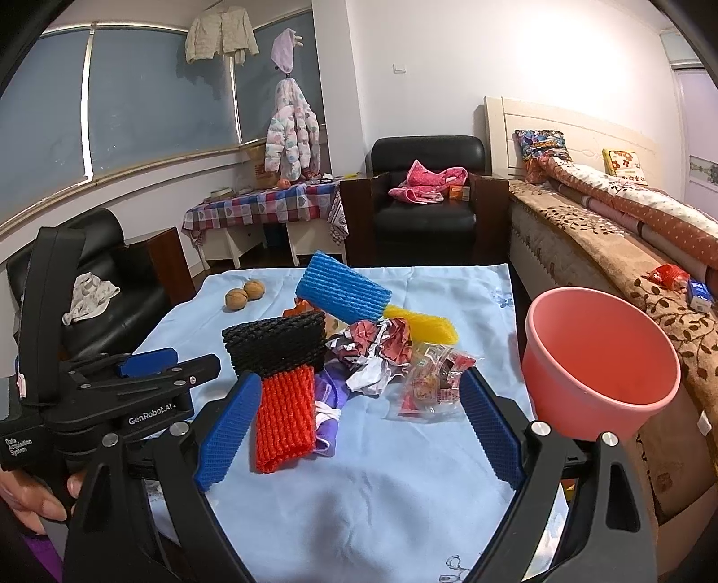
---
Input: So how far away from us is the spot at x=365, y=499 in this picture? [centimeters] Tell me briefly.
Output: About 15.8cm.
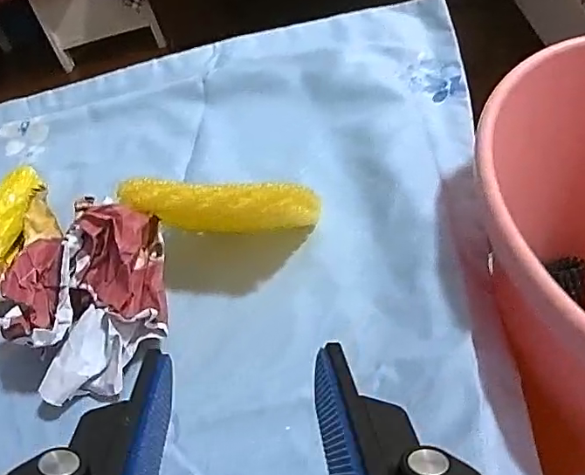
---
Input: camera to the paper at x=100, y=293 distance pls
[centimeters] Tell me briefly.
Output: 20.7cm.
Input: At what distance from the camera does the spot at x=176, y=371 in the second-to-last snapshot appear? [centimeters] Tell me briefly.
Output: Estimated at 13.2cm.
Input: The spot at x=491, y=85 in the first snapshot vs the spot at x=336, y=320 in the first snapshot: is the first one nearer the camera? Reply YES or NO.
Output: NO
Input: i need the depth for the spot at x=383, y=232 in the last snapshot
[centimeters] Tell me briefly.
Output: 23.4cm, roughly.
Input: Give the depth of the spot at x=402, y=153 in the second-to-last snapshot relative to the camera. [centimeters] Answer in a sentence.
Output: I'd say 170.6cm.
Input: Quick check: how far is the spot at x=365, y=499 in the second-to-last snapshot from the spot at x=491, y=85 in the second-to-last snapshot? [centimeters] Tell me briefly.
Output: Around 231.3cm.
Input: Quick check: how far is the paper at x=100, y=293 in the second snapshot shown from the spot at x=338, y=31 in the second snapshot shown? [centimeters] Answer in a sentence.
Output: It comes to 23.7cm.
